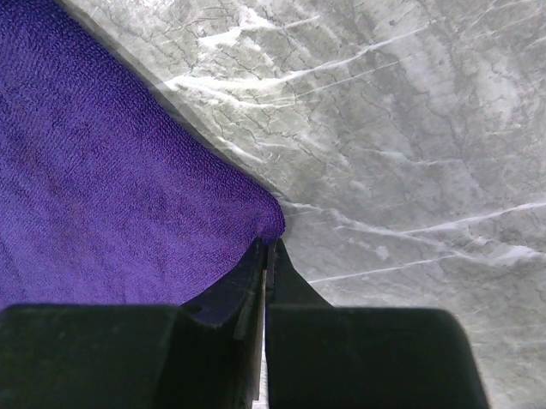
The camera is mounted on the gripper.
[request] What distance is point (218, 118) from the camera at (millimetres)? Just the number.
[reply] 115
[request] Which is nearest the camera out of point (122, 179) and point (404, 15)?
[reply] point (404, 15)
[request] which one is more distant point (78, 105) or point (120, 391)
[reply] point (78, 105)
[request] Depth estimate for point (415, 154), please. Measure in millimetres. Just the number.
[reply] 117
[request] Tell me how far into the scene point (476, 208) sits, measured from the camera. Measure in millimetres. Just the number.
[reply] 129
